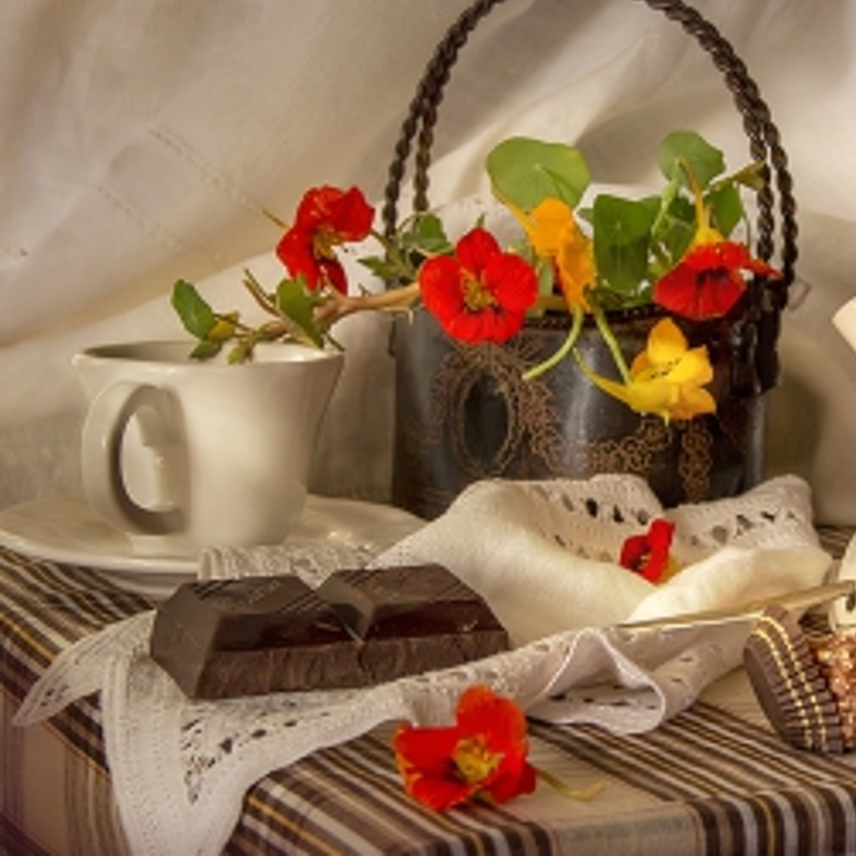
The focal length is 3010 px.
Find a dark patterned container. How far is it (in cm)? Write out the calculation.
Pixel: (561, 404)
Edge pixels: (540, 479), (676, 1)
Size in pixels = sqrt((676 - 540)**2 + (479 - 1)**2) = 497 px
Physical size ~ 21.4 cm
Depth = focal length * physical size / size in pixels = 3010 * 21.4 / 497 = 129.6 cm
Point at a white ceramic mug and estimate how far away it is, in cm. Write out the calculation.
Pixel: (202, 441)
Edge pixels: (83, 455), (318, 428)
Size in pixels = sqrt((318 - 83)**2 + (455 - 428)**2) = 237 px
Physical size ~ 9.6 cm
Depth = focal length * physical size / size in pixels = 3010 * 9.6 / 237 = 121.9 cm
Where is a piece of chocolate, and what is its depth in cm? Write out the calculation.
Pixel: (318, 632)
Edge pixels: (151, 642), (492, 618)
Size in pixels = sqrt((492 - 151)**2 + (642 - 618)**2) = 342 px
Physical size ~ 11.8 cm
Depth = focal length * physical size / size in pixels = 3010 * 11.8 / 342 = 103.9 cm
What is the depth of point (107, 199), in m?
1.378
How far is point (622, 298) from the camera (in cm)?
128.5
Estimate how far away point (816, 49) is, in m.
1.521
